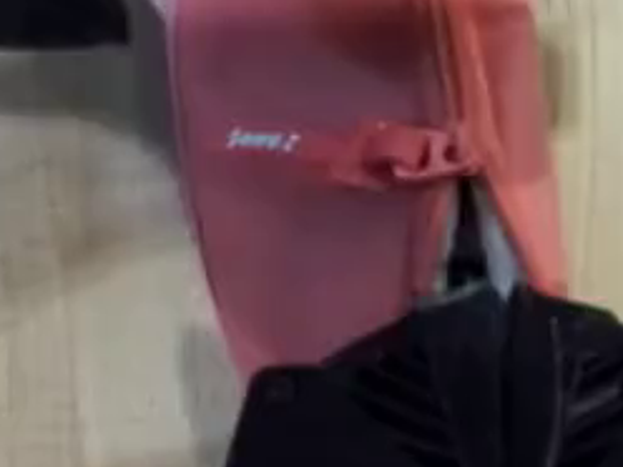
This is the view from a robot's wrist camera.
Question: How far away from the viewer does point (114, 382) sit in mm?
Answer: 289

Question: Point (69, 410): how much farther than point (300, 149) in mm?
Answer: 64

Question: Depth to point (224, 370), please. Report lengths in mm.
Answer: 292

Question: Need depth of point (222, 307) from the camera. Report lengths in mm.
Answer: 251

